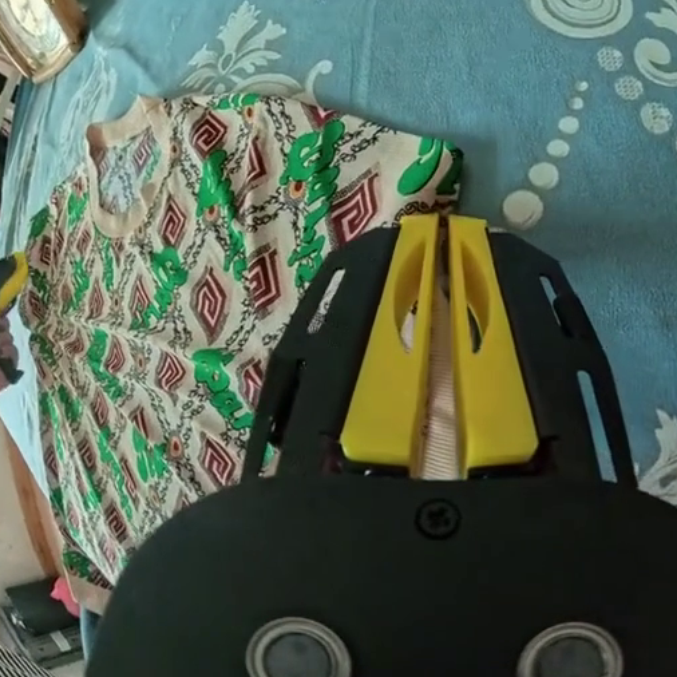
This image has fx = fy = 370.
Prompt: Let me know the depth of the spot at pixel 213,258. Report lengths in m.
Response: 0.265 m

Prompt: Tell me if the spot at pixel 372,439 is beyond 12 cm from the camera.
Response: no

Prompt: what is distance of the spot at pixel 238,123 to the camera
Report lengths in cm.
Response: 23.3 cm

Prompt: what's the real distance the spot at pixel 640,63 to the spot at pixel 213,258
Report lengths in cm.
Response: 29.7 cm

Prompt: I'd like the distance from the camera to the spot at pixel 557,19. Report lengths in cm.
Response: 12.7 cm

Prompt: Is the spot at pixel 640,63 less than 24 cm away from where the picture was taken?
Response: yes

